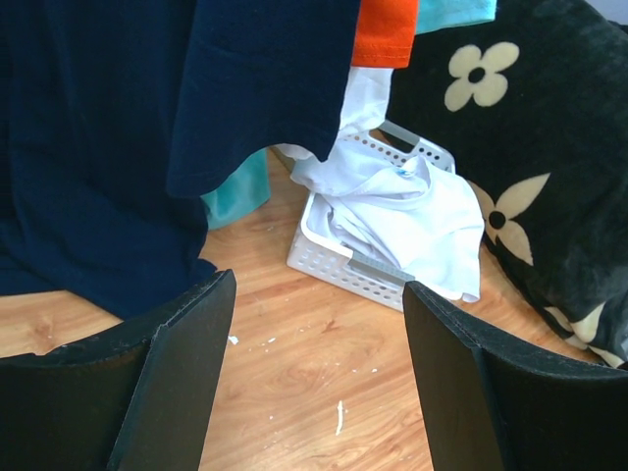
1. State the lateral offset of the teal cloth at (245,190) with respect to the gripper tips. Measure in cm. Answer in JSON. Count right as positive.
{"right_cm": -10.4}
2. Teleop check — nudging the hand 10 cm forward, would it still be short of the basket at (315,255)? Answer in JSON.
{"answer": true}
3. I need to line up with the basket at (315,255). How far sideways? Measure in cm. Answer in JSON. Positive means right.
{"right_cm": -0.9}
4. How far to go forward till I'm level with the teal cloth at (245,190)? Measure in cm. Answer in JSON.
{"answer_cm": 29.0}
